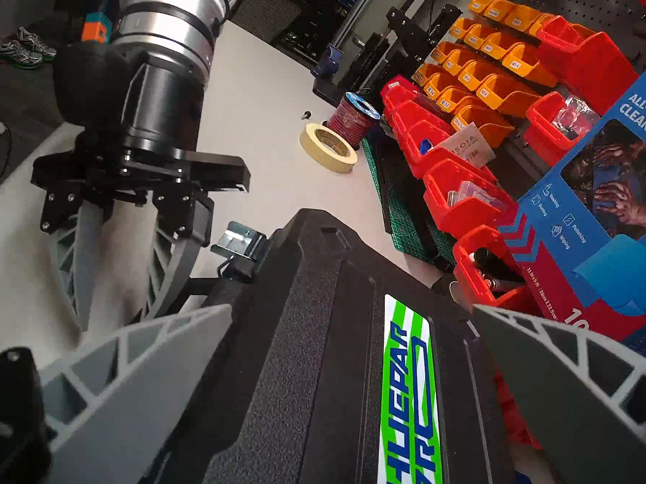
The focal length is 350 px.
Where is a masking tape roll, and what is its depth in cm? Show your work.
Location: (324, 144)
Opposite edges: (302, 131), (353, 165)
Span in the image = √((353 - 302)² + (165 - 131)²) = 61 px
Physical span ≈ 11.1 cm
Distance = focal length × physical span / span in the image = 350 × 11.1 / 61 = 63.7 cm
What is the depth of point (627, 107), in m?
0.292
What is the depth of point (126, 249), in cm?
28.4
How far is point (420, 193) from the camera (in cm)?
77.8
